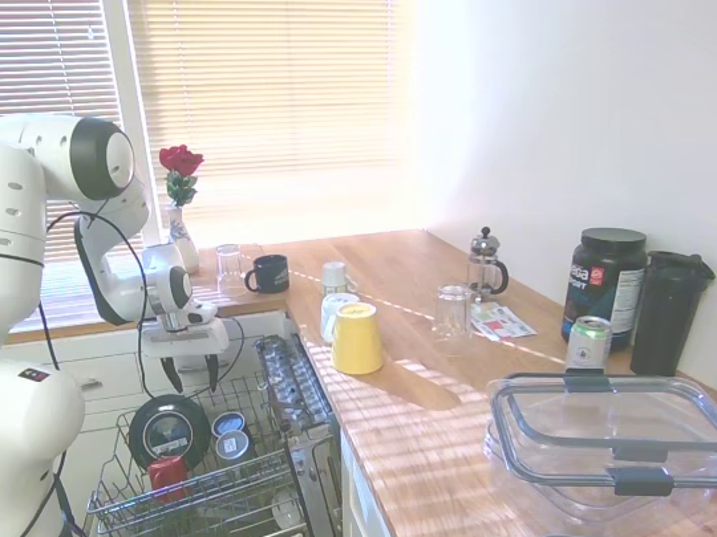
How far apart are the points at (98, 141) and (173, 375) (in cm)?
67.5
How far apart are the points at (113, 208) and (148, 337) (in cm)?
43.2
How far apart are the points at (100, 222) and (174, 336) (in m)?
0.39
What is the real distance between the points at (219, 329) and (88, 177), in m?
0.55
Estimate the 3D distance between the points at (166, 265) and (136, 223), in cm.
19.5
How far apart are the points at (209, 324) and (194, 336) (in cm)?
5.3
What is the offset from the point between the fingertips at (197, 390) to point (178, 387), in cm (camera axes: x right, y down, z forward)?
-4.3, -0.6, -0.1
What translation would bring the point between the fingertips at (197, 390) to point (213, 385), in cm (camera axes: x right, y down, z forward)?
4.2, -1.6, -2.8
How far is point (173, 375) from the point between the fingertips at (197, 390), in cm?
6.5
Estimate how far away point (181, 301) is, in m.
1.01
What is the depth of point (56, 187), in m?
0.65
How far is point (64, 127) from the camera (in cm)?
62.3
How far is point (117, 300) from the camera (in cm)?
98.2
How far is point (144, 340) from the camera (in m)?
1.17
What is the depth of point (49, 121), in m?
0.63
